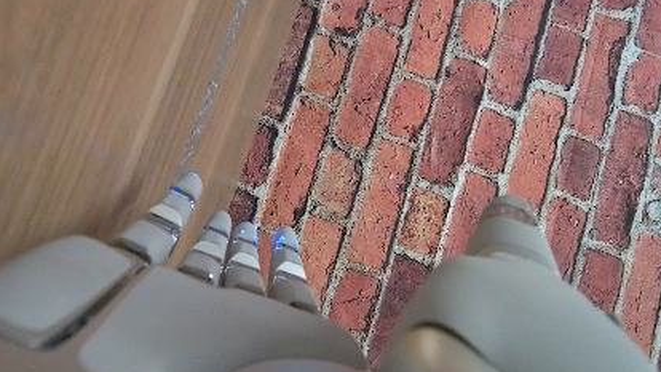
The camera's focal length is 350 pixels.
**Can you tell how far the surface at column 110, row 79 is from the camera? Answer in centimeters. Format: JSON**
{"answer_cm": 14.0}

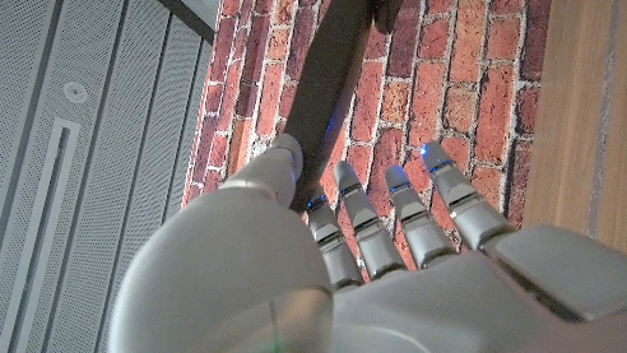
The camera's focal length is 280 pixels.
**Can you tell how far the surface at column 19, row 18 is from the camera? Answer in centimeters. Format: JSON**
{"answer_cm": 106.8}

